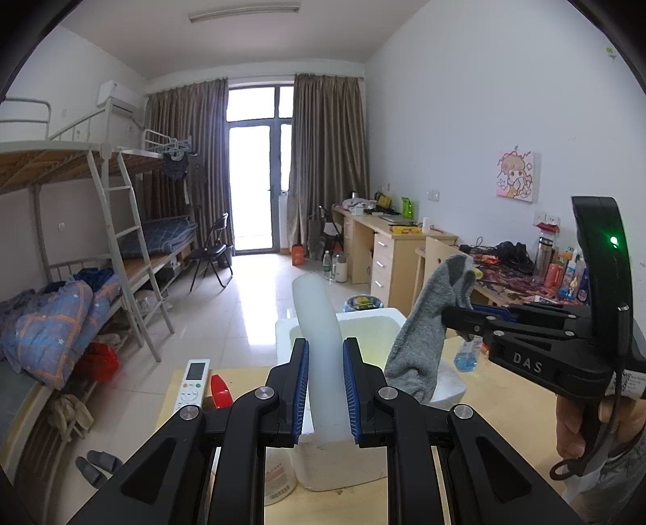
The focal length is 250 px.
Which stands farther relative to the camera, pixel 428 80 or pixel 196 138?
pixel 196 138

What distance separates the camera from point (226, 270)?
3.019 meters

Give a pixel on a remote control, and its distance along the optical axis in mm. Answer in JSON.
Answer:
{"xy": [194, 383], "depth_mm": 371}

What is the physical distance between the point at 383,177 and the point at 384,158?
24.6cm

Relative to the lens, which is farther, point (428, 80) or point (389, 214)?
point (389, 214)

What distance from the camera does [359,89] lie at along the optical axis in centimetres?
288.7

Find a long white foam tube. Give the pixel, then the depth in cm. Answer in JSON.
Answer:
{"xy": [317, 323], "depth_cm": 13.4}

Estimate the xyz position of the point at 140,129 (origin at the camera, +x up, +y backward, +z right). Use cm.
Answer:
(224.3, -238.1, -271.1)

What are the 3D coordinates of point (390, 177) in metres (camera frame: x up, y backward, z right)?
(1.236, -2.716, 0.793)

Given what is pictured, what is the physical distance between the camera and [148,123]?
7.902ft

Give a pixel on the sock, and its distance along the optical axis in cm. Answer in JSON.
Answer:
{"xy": [423, 323], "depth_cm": 18.8}

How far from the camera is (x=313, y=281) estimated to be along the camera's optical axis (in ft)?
0.521

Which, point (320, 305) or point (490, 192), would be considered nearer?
point (320, 305)

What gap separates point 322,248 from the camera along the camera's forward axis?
3.197m

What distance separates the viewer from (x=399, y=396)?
7.7 cm

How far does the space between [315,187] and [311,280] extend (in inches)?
134.47

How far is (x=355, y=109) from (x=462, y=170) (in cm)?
231.7

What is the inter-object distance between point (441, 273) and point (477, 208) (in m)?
1.651

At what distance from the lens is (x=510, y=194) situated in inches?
43.68

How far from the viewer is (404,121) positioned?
2.162 metres

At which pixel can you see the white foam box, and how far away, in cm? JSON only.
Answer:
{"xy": [384, 323], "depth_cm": 33.4}
